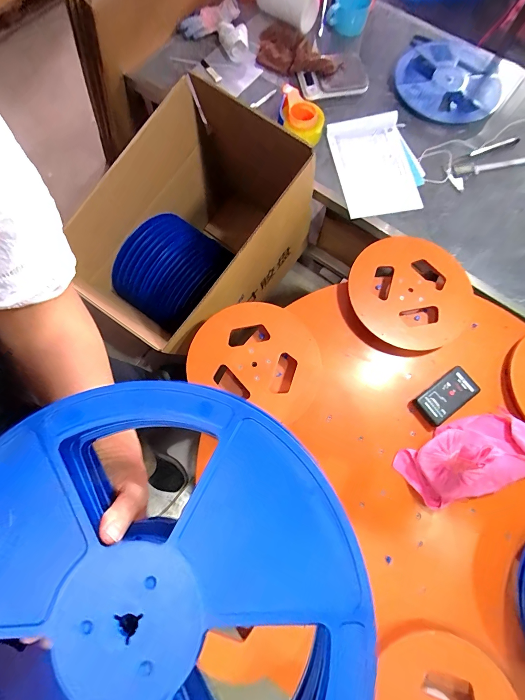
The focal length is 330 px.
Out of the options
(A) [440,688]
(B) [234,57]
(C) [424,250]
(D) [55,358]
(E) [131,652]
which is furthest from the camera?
(B) [234,57]

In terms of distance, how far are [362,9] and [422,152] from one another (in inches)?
21.39

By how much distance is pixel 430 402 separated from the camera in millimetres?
678

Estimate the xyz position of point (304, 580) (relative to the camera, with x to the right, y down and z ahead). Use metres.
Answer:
(0.030, 0.163, 0.236)

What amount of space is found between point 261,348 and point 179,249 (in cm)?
49.3

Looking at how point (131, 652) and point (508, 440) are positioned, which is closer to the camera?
point (131, 652)

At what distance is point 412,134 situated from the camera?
946 millimetres

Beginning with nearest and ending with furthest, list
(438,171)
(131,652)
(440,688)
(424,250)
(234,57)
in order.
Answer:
1. (131,652)
2. (440,688)
3. (424,250)
4. (438,171)
5. (234,57)

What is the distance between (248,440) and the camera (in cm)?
26.6

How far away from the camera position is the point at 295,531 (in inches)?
9.73

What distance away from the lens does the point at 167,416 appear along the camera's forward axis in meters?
0.28

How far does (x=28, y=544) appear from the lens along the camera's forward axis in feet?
0.79

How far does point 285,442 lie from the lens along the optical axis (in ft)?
0.86

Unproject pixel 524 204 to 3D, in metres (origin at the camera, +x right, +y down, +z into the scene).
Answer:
(0.712, -0.397, 0.901)

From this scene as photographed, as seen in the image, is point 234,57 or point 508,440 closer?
point 508,440

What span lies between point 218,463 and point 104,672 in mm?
146

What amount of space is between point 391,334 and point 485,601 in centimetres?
51.1

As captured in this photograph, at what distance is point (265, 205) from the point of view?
3.409 ft

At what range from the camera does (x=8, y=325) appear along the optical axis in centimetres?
31.6

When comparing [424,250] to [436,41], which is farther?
[436,41]

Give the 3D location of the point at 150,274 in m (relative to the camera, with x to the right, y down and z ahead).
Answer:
(-0.342, -0.231, 1.018)

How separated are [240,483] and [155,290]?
2.890 feet

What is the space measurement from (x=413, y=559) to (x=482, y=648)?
0.15m
